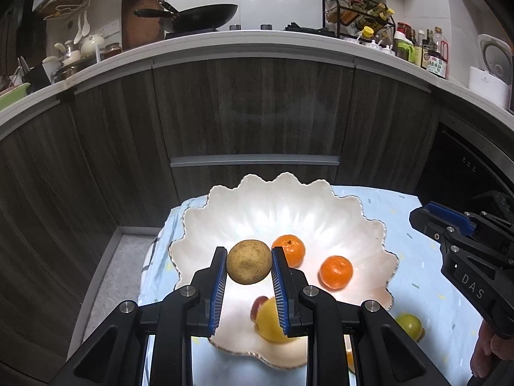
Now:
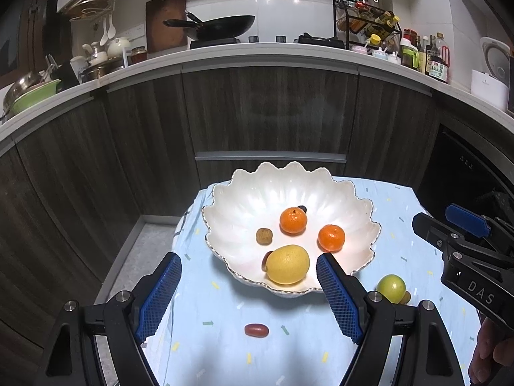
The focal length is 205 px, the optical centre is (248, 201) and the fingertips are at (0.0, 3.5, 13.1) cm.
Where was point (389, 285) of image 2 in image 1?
[405, 326]
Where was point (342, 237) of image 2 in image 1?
[350, 272]
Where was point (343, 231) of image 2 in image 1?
[351, 265]
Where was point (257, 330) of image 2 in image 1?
out of view
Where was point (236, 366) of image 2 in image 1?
out of view
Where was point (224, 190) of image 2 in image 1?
[198, 215]
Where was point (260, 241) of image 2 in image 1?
[247, 278]
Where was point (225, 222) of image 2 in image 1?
[202, 256]
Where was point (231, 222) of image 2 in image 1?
[209, 254]
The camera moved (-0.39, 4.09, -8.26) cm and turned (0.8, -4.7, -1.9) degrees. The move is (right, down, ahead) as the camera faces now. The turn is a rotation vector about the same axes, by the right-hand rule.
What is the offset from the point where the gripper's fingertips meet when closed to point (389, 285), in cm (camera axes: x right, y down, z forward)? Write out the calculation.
Same point in image 1: (405, 326)
Lens distortion: too large to triangulate
Depth: about 21.8 cm
Right of the camera: about 19.7 cm
Down from the camera: about 11.7 cm
From the fingertips = (right, down, depth) - fingertips = (19.7, 11.7, 21.8) - (0.0, 3.5, 13.1) = (19.7, 8.2, 8.7) cm
If I closed now, would that point be between the fingertips? no
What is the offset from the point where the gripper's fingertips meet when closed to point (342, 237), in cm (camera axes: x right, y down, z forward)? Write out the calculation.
Same point in image 1: (350, 272)
Lens distortion: too large to triangulate
Depth: about 30.0 cm
Right of the camera: about 15.0 cm
Down from the camera: about 5.8 cm
From the fingertips = (right, down, depth) - fingertips = (15.0, 5.8, 30.0) - (0.0, 3.5, 13.1) = (15.0, 2.3, 16.9) cm
If I closed now, would that point be between the fingertips? no
